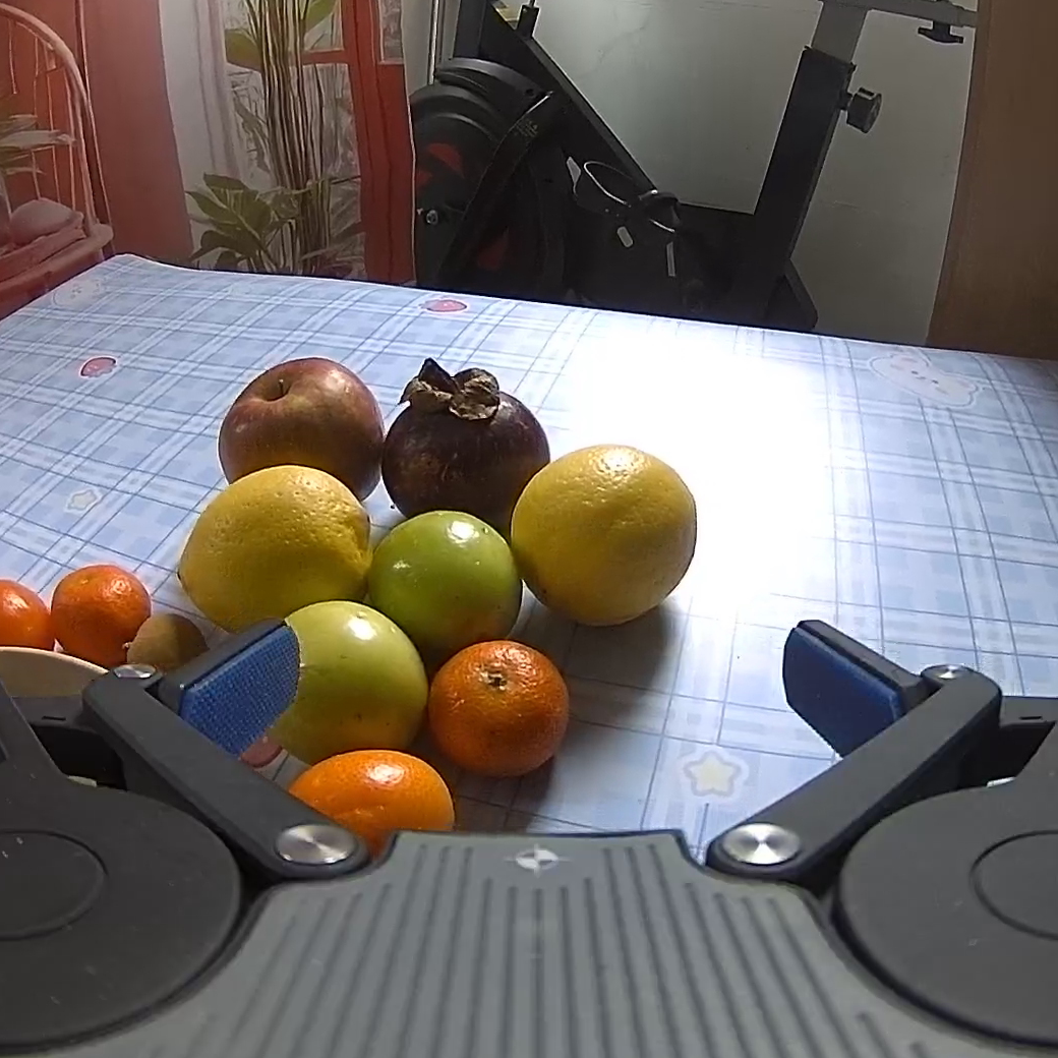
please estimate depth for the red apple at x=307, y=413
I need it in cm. 25.7
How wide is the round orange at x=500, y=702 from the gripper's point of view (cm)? 3.7
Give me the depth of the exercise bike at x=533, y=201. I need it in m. 1.143
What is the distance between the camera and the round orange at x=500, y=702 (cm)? 18.5
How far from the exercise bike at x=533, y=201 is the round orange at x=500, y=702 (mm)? 1055
